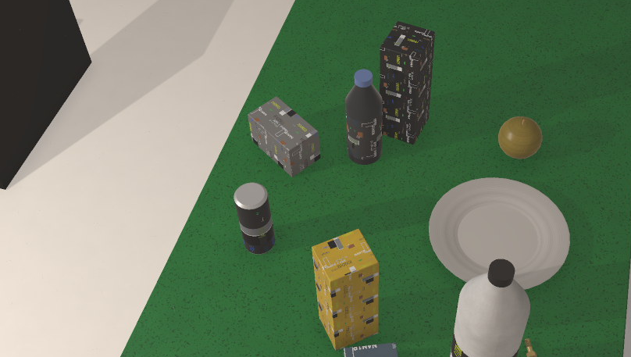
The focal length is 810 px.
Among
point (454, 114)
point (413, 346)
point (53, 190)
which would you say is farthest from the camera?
point (53, 190)

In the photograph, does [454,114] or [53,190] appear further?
[53,190]

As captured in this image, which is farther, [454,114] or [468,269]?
[454,114]

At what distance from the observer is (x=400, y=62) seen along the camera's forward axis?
1349 millimetres

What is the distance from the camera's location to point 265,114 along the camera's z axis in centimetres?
145.9

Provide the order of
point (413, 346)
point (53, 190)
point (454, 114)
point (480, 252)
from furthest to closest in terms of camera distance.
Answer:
point (53, 190) > point (454, 114) > point (480, 252) > point (413, 346)

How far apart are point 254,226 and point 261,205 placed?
47 mm

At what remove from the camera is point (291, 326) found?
1270 millimetres

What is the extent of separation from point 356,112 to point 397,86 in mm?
91

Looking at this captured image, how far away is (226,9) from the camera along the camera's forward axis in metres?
2.75

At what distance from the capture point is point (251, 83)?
251.5cm

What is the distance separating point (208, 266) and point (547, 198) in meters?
0.58

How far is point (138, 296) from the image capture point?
6.740ft

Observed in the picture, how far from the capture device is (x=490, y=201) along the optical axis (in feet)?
4.57

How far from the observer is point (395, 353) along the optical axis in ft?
3.93

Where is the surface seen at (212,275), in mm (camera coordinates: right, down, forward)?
(-171, 160, 1338)

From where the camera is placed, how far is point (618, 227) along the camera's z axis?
135.1 cm

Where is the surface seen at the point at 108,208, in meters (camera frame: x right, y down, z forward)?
(-0.569, 0.084, 2.236)

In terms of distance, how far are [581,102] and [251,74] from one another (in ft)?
4.07

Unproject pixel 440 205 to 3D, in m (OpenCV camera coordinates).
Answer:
(0.213, 0.045, 1.380)

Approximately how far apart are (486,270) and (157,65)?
1588mm

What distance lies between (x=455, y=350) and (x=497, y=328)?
116 millimetres

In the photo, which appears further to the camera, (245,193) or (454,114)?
(454,114)
